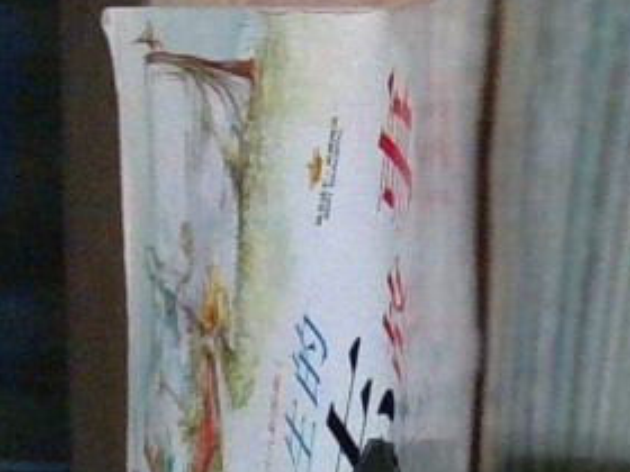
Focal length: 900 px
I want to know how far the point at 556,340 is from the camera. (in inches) 2.4 inches
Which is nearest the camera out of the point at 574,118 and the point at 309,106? The point at 574,118
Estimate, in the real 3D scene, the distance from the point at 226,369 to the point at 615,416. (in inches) 4.9 inches
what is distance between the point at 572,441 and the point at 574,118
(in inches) 0.9 inches
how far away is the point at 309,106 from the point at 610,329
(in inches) 3.7 inches
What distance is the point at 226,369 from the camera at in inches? 7.1 inches
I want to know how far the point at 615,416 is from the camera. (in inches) 2.5 inches
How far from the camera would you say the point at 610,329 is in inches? 2.4 inches
